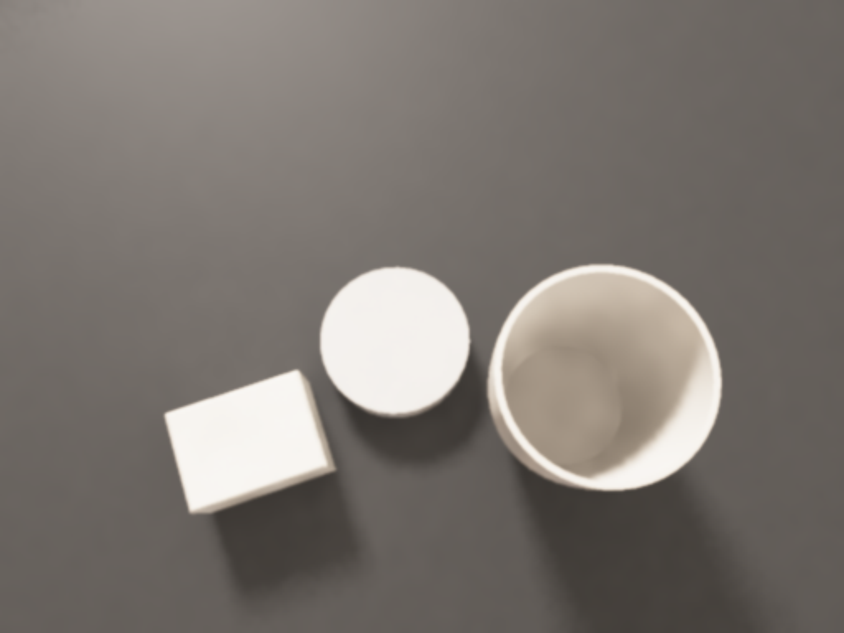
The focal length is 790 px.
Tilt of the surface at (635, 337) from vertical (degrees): 7°
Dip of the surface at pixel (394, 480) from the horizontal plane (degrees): 0°
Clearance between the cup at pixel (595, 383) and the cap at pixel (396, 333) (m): 0.014 m
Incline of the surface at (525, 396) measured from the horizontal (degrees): 0°
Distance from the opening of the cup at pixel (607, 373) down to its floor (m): 0.080 m
